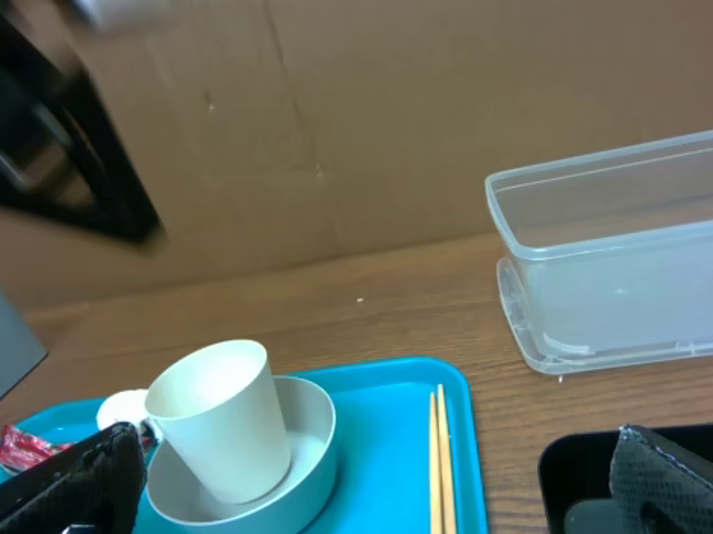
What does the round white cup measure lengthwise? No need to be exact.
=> around 0.10 meters
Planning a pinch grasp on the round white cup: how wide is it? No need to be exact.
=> around 0.07 meters
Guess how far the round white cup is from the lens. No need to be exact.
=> around 0.27 meters
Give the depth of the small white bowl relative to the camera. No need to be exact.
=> around 0.27 meters
